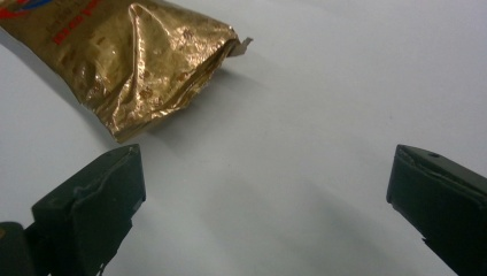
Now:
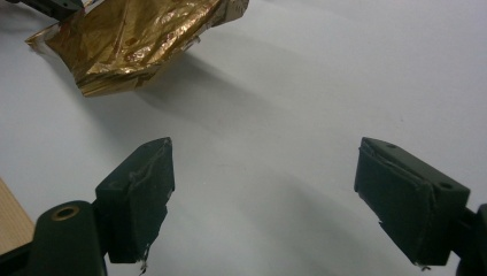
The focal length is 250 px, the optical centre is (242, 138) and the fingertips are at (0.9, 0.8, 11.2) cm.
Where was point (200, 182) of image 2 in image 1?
[177, 181]
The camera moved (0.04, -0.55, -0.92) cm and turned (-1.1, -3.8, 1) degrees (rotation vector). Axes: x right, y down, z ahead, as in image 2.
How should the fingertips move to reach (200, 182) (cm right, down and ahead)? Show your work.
In image 1: (177, 181)
Lens distortion: small
Corrected for the turn = (177, 181) rotated by (1.1, 3.8, -1) degrees = (195, 176)
Disparity in y = 176 - 182 = -6 px, too small to triangulate
Estimated depth ≈ 14.2 cm
Right of the camera = (x - centre x) × depth / focal length = (200 - 242) × 14.2 / 250 = -2.4 cm
Down from the camera = (y - centre y) × depth / focal length = (182 - 138) × 14.2 / 250 = 2.5 cm
From the fingertips = (right, down, depth) - fingertips = (-2.4, 2.5, 14.2) - (0.9, 0.8, 11.2) = (-3.3, 1.7, 3.0) cm
Between the fingers? no
